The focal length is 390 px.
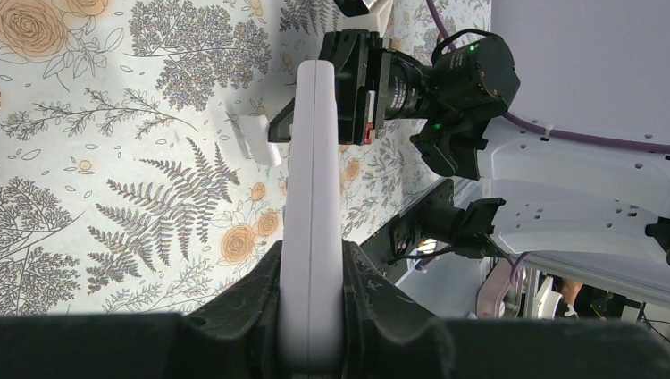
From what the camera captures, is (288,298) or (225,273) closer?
(288,298)

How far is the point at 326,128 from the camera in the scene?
13.5cm

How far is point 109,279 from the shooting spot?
0.296 meters

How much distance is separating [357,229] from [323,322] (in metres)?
0.451

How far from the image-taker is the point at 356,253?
0.401 feet

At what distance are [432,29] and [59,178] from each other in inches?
20.67

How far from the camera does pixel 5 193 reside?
0.238 m

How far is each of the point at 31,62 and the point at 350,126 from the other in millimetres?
239

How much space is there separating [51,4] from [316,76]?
0.204m

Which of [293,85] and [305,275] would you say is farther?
[293,85]

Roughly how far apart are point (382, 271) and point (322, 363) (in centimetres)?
52.9

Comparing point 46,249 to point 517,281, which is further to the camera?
point 517,281

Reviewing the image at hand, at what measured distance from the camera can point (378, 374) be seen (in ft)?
0.208

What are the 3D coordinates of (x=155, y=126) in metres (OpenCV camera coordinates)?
(-0.143, -0.050, 0.302)

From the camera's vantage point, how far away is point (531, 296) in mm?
1403

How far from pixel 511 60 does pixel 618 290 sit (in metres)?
0.622

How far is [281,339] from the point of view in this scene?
0.087 m

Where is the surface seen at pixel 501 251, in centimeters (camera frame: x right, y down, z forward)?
(23.9, 8.9, 55.4)

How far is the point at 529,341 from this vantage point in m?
0.033

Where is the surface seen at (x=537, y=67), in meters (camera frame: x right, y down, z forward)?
(0.386, -0.232, 0.745)

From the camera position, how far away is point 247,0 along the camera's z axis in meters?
0.344

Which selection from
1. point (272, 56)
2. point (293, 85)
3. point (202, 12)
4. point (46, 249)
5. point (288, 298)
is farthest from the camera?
point (293, 85)

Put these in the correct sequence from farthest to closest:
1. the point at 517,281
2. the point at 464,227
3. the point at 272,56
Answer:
the point at 517,281 → the point at 464,227 → the point at 272,56
